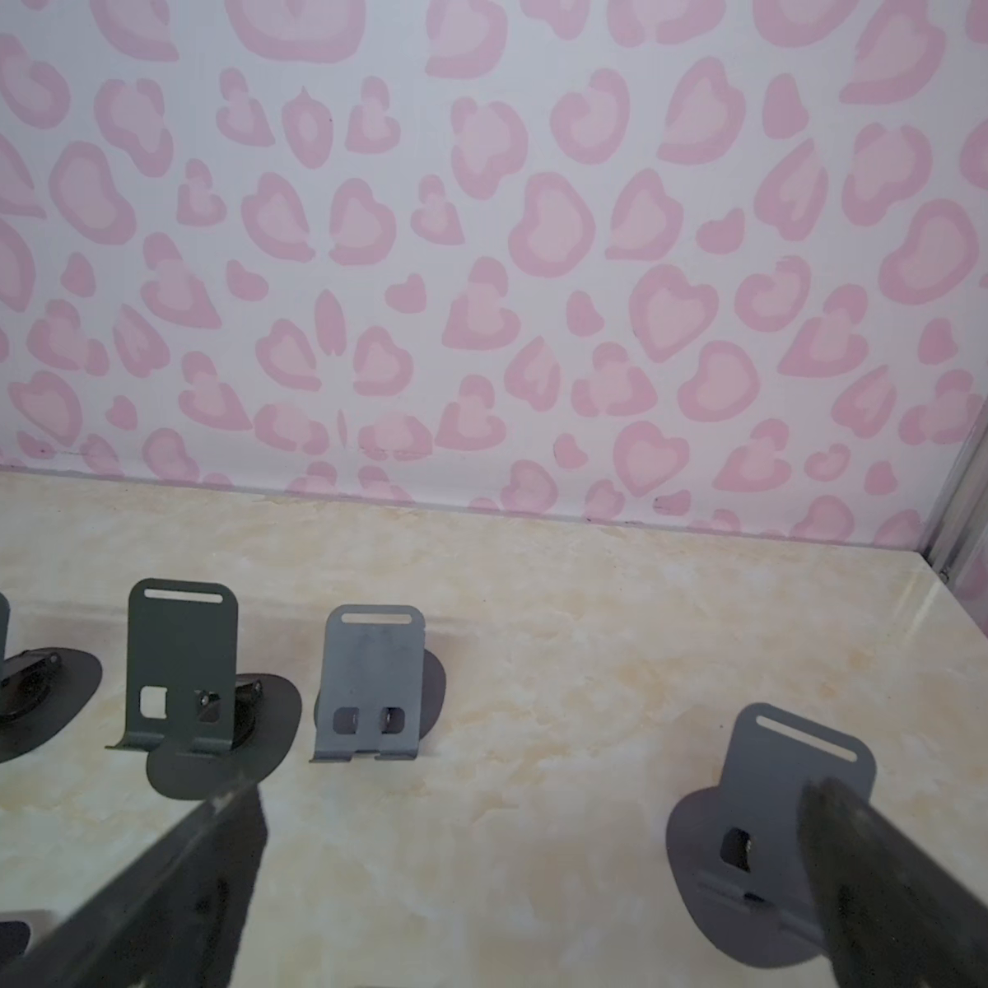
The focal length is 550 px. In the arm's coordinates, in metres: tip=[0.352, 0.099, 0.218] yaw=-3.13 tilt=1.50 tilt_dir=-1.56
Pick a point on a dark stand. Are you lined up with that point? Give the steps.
Dark stand: pixel (184, 660)
Where the gripper would land if lowered straight down: below the image
Error right in the image ≈ -0.173 m
Error up in the image ≈ 0.153 m
Image right, in the arm's axes = (cos(yaw), sin(yaw)) = (cos(-3.13), sin(-3.13)) = (-1.000, -0.012)
Image up, in the arm's axes = (-sin(yaw), cos(yaw)) = (0.012, -1.000)
Move = error right · image right + error up · image up = -0.173 · (-1.000, -0.012) + 0.153 · (0.012, -1.000) = (0.175, -0.151) m
New position = tip + move = (0.352, 0.099) + (0.175, -0.151) = (0.527, -0.052) m
Length of the move = √(0.175² + (-0.151)²) = 0.231 m
Lined up (within 0.02 m)? 0.231 ≥ 0.02, so no
